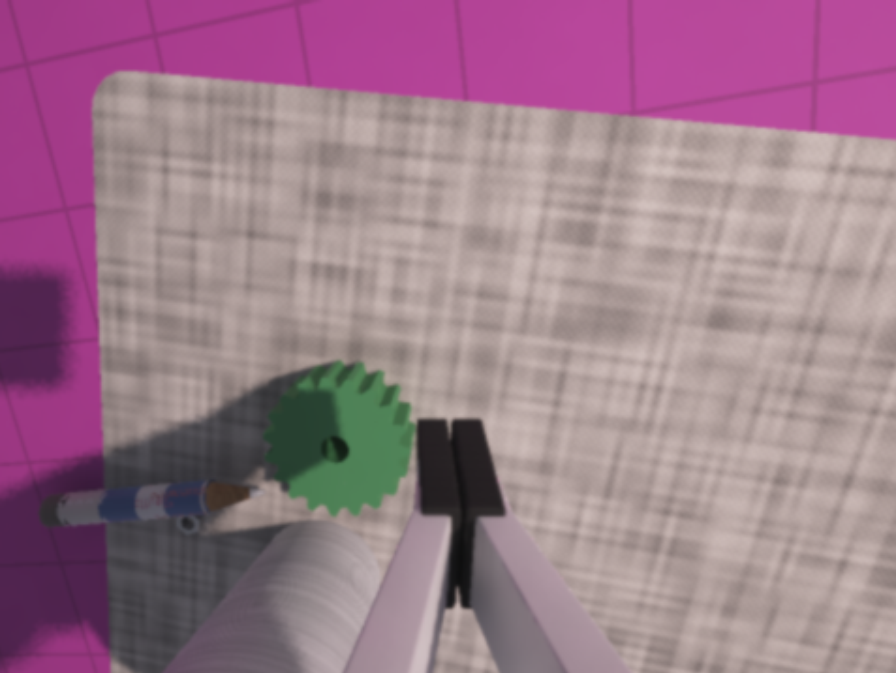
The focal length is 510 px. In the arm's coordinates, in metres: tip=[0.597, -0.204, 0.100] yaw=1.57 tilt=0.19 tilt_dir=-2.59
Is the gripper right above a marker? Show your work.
Marker: at (141, 502)
Spot straight below the gripper: (451, 364)
Offset right in the picture ≈ -0.122 m
Offset up in the picture ≈ -0.057 m
Picture right, in the arm's axes = (cos(yaw), sin(yaw)) = (cos(1.57), sin(1.57)) = (0.001, 1.000)
Picture up, in the arm's axes = (-sin(yaw), cos(yaw)) = (-1.000, 0.001)
Move = offset right · picture right + offset up · picture up = -0.122 · (0.001, 1.000) + (-0.057) · (-1.000, 0.001) = (0.057, -0.122) m
Goal = tip + move = (0.597, -0.204) + (0.057, -0.122) = (0.654, -0.326) m
Length of the move = √(0.057² + (-0.122)²) = 0.135 m
Lined up (within 0.02 m)? 0.135 ≥ 0.02, so no
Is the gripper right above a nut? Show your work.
Nut: at (190, 525)
Spot straight below the gripper: (451, 364)
Offset right in the picture ≈ -0.109 m
Offset up in the picture ≈ -0.074 m
Picture right, in the arm's axes = (cos(yaw), sin(yaw)) = (cos(1.57), sin(1.57)) = (0.001, 1.000)
Picture up, in the arm's axes = (-sin(yaw), cos(yaw)) = (-1.000, 0.001)
Move = offset right · picture right + offset up · picture up = -0.109 · (0.001, 1.000) + (-0.074) · (-1.000, 0.001) = (0.074, -0.109) m
Goal = tip + move = (0.597, -0.204) + (0.074, -0.109) = (0.671, -0.313) m
Length of the move = √(0.074² + (-0.109)²) = 0.132 m
Lined up (within 0.02 m)? 0.132 ≥ 0.02, so no
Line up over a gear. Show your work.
Gear: at (348, 420)
Spot straight below the gripper: (451, 364)
Offset right in the picture ≈ -0.034 m
Offset up in the picture ≈ -0.014 m
Picture right, in the arm's axes = (cos(yaw), sin(yaw)) = (cos(1.57), sin(1.57)) = (0.001, 1.000)
Picture up, in the arm's axes = (-sin(yaw), cos(yaw)) = (-1.000, 0.001)
Move = offset right · picture right + offset up · picture up = -0.034 · (0.001, 1.000) + (-0.014) · (-1.000, 0.001) = (0.014, -0.034) m
Goal = tip + move = (0.597, -0.204) + (0.014, -0.034) = (0.611, -0.238) m
Length of the move = √(0.014² + (-0.034)²) = 0.037 m
Lined up before the move (within 0.02 m)? 0.037 ≥ 0.02, so no
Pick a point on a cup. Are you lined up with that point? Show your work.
Cup: at (290, 610)
Spot straight below the gripper: (451, 364)
Offset right in the picture ≈ -0.046 m
Offset up in the picture ≈ -0.061 m
Picture right, in the arm's axes = (cos(yaw), sin(yaw)) = (cos(1.57), sin(1.57)) = (0.001, 1.000)
Picture up, in the arm's axes = (-sin(yaw), cos(yaw)) = (-1.000, 0.001)
Move = offset right · picture right + offset up · picture up = -0.046 · (0.001, 1.000) + (-0.061) · (-1.000, 0.001) = (0.061, -0.046) m
Goal = tip + move = (0.597, -0.204) + (0.061, -0.046) = (0.658, -0.250) m
Length of the move = √(0.061² + (-0.046)²) = 0.076 m
Lined up (within 0.02 m)? 0.076 ≥ 0.02, so no
